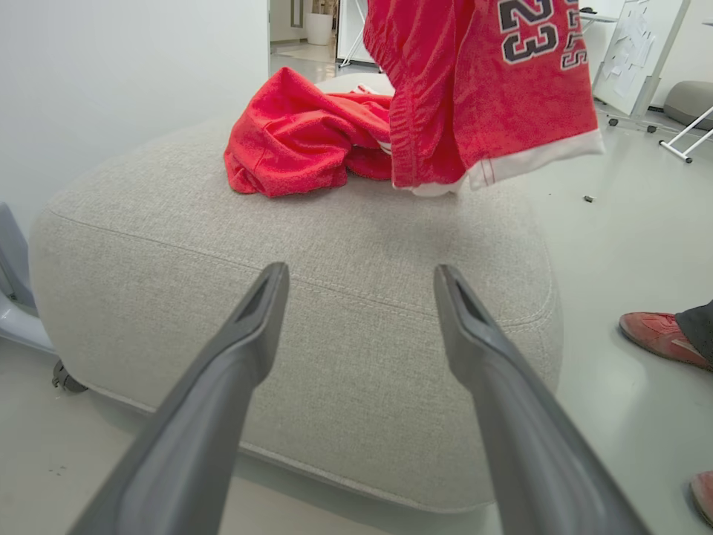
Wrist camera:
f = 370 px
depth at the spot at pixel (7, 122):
0.49 metres
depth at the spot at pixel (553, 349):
0.29 metres
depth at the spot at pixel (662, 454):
0.54 metres
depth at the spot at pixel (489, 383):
0.07 metres
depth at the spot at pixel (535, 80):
0.22 metres
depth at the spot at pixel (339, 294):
0.29 metres
